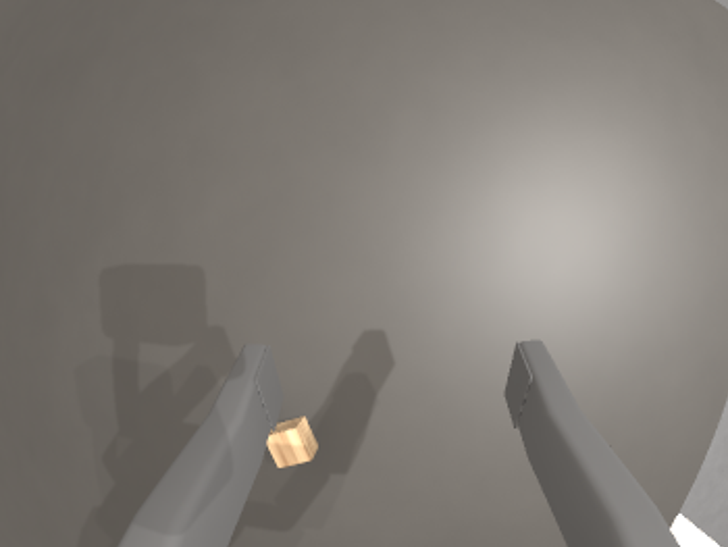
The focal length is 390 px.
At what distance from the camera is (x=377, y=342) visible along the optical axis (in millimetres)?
227

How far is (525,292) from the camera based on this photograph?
21.8cm

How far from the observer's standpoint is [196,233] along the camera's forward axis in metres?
0.240

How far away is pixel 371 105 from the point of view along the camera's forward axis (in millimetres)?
229

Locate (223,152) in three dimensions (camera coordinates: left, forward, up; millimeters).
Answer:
(96, 239, 80)

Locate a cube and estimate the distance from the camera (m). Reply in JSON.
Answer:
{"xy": [292, 441], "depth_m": 0.209}

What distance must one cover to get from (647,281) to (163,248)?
33.1cm

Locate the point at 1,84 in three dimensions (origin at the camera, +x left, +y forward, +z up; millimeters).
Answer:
(448, 278, 214)

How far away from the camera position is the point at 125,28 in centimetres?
25.4

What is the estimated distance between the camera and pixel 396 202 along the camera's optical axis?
227mm

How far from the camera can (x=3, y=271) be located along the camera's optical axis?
0.871 feet

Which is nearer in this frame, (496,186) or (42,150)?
(496,186)

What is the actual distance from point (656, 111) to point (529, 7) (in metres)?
0.124

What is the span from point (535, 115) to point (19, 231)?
0.447 meters

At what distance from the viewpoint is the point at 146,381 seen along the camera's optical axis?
0.799ft

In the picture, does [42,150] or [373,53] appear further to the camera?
[42,150]

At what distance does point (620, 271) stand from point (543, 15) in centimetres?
19.5
